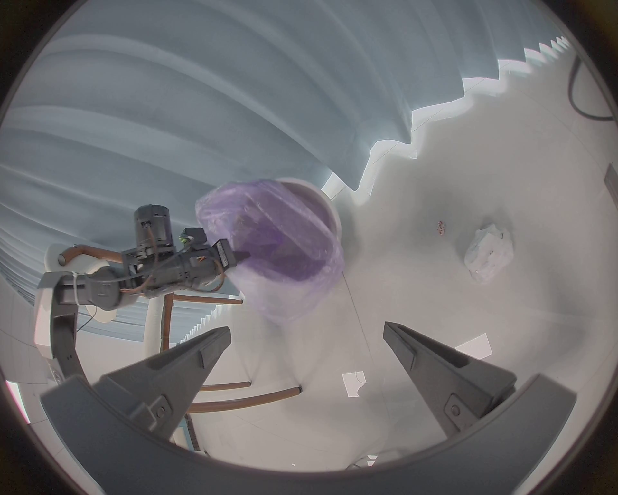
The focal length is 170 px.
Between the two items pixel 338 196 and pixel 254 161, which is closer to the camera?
pixel 254 161

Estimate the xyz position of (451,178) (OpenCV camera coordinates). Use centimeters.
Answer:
(32.6, -15.9, 29.0)

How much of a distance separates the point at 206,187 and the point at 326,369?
1.780ft

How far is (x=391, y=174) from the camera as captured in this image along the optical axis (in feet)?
1.375

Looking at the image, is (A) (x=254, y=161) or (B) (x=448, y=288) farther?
(A) (x=254, y=161)

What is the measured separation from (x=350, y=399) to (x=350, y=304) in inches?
9.10

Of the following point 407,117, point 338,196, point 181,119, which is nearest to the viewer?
point 181,119

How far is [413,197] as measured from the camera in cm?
36.4

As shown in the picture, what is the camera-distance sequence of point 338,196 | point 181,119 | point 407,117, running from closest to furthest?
point 181,119, point 407,117, point 338,196

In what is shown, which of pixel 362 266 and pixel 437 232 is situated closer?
pixel 437 232

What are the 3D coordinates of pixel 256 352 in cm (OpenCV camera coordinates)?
(-20.9, 42.1, 59.1)

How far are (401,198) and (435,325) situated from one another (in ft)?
1.014

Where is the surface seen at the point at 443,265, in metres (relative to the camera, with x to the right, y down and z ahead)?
(0.281, 0.036, 0.288)

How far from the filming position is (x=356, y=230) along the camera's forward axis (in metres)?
0.463

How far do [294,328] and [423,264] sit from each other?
1.287ft

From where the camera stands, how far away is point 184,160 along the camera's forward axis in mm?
293

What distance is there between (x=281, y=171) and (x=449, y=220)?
17.14 inches

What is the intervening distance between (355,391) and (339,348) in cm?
11.0

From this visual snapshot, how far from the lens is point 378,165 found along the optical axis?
1.495 feet

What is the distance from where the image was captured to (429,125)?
0.332 metres

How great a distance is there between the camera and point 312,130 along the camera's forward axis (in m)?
0.329

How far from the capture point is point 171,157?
0.891 ft

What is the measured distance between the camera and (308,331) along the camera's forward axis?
17.35 inches
